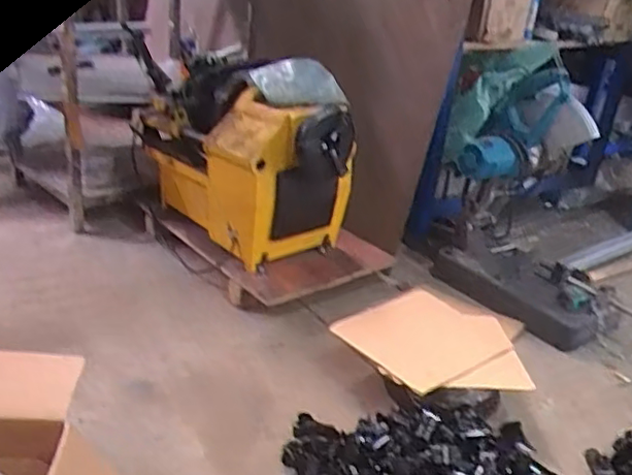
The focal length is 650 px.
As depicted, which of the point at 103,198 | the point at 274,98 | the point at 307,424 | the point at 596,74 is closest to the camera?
the point at 307,424

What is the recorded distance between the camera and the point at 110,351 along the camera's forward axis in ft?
4.411

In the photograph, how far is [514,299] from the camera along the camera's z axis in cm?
163.1

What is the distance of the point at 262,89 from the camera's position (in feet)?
4.980

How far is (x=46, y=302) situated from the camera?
1.502 meters

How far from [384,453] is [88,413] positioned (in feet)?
1.785

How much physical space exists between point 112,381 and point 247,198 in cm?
48.3

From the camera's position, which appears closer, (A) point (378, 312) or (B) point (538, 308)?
(A) point (378, 312)

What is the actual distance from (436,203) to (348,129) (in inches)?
24.25

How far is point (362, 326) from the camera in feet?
4.322

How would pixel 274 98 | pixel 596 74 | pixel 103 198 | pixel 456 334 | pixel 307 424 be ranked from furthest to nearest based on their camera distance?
pixel 596 74
pixel 103 198
pixel 274 98
pixel 456 334
pixel 307 424

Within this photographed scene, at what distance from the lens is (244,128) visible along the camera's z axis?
1487 millimetres

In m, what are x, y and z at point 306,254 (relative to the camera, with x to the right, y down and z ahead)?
(-0.024, 0.044, 1.691)

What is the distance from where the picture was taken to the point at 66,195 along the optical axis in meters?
1.889

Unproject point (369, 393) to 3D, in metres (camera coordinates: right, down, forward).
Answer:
(0.109, 0.316, 1.318)

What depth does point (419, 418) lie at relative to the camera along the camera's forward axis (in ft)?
3.852

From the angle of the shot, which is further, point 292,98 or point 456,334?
point 292,98

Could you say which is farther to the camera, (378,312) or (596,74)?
(596,74)

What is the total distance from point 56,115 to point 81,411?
1.192 meters

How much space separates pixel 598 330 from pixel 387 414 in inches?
25.27

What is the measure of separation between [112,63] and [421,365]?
1.422 m

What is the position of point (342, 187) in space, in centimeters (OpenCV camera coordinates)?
(6.3, -11.8, 153.6)

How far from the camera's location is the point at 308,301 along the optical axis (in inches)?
61.26
